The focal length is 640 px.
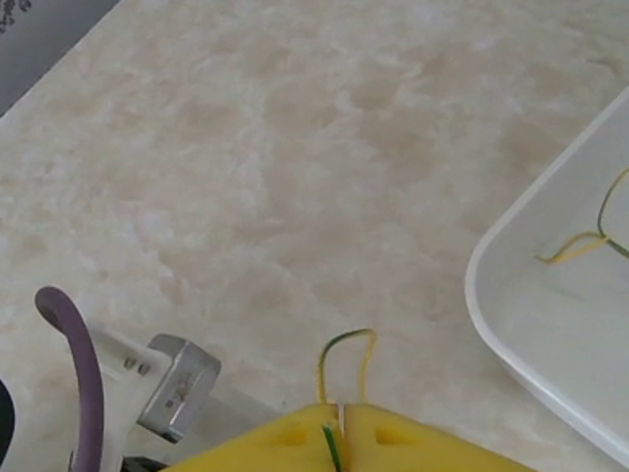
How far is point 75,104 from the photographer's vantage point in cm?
61.1

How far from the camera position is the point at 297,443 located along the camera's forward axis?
0.265 ft

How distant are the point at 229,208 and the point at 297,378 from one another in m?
0.151

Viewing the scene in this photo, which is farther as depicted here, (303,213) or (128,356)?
(303,213)

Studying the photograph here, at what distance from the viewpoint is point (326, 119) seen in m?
0.511

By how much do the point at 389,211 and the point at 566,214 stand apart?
0.118 meters

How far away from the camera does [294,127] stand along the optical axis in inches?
20.26

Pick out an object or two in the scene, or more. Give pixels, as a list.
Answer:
- yellow-green strand (347, 334)

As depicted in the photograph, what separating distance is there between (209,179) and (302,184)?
80mm

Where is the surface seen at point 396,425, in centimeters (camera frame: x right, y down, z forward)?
(1.1, 2.4, 8.4)

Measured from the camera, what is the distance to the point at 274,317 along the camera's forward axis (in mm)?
425

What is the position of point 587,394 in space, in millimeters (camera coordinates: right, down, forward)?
(147, 85, 343)

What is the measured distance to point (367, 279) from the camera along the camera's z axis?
1.382 feet

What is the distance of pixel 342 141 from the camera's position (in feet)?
1.613

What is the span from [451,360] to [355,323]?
0.065 meters

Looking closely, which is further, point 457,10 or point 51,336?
point 457,10

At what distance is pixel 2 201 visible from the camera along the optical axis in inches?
22.09

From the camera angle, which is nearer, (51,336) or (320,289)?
(320,289)
